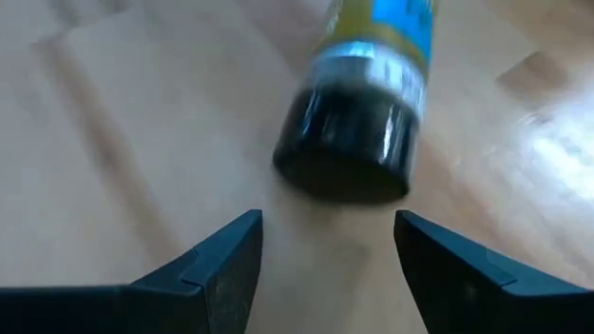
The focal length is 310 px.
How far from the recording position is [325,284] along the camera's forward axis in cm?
10.2

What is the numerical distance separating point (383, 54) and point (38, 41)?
0.134m

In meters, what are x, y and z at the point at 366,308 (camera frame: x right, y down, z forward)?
(0.023, 0.047, 0.100)

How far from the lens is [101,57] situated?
0.125m

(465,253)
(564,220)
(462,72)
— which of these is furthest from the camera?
(462,72)

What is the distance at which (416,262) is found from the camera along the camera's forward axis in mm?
88

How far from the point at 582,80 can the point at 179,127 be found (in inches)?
7.47

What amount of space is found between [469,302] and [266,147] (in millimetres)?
80

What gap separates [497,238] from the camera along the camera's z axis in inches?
4.48

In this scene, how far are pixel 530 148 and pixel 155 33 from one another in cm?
16.8

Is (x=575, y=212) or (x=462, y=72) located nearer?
(x=575, y=212)

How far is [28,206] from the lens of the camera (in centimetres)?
10.1

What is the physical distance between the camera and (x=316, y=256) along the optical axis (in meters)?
0.105

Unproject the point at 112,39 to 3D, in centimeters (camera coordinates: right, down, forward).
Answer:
(-7.6, -5.3, 12.8)

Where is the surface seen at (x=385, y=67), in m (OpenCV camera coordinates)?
(0.026, -0.030, 0.092)

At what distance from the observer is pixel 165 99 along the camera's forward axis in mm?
121

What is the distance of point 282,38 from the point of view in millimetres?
138

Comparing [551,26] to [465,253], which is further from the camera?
[551,26]

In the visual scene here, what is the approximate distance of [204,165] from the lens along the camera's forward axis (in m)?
0.113

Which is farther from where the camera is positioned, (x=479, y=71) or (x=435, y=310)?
(x=479, y=71)

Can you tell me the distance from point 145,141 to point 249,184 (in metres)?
0.041

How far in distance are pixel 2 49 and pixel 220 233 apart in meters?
0.119

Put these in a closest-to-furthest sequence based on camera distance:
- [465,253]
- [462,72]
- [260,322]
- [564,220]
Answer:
[465,253]
[260,322]
[564,220]
[462,72]
